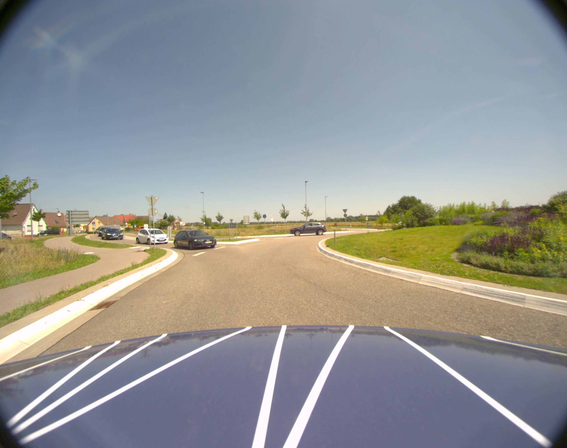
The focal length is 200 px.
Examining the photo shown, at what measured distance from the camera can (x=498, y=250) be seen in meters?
5.35

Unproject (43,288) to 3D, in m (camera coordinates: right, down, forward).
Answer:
(-7.64, 1.98, 6.31)

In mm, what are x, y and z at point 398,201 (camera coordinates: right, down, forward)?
(42574, -9409, 74760)

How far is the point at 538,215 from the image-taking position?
8.77 meters

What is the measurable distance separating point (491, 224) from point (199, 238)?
17121 millimetres

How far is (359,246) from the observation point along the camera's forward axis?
415 inches

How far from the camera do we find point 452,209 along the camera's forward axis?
46.4ft

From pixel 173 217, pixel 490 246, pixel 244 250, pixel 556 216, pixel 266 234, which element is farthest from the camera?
pixel 173 217

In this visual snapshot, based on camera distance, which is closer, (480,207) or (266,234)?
(480,207)

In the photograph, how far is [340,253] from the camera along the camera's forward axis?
9.04 m

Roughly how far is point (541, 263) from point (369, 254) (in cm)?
499

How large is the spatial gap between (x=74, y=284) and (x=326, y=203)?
46378 mm

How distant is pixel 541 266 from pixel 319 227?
20.3 meters

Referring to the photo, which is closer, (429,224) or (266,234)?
(429,224)

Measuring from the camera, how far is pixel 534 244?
5145mm

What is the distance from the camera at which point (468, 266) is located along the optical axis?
17.3ft

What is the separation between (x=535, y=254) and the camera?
4840 millimetres

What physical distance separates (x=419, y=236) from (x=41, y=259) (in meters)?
17.9

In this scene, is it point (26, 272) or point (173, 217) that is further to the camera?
point (173, 217)

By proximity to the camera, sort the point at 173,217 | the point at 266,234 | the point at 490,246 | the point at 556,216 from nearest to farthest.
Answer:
the point at 490,246 < the point at 556,216 < the point at 266,234 < the point at 173,217

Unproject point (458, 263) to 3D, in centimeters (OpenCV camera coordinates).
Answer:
(491, 105, 561)

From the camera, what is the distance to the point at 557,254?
14.2 ft

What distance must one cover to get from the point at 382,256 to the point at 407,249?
3.80 feet
